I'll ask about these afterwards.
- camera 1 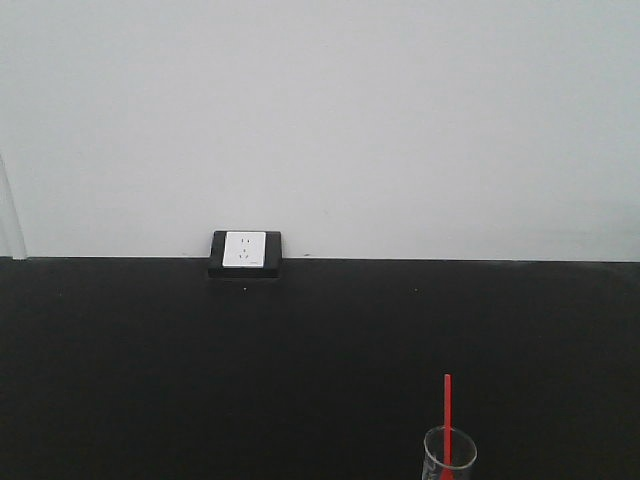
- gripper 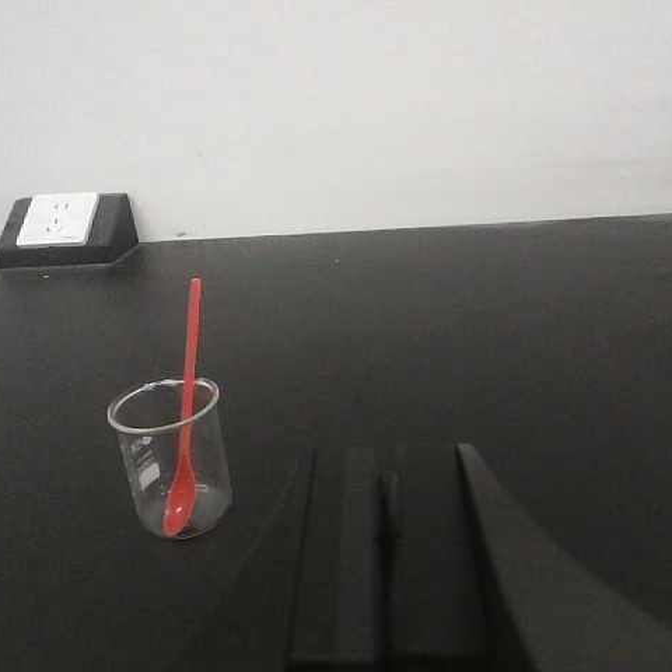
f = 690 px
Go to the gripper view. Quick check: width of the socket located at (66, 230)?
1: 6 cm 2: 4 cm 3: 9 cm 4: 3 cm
3
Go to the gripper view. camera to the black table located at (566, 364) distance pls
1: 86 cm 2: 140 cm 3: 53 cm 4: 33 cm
3
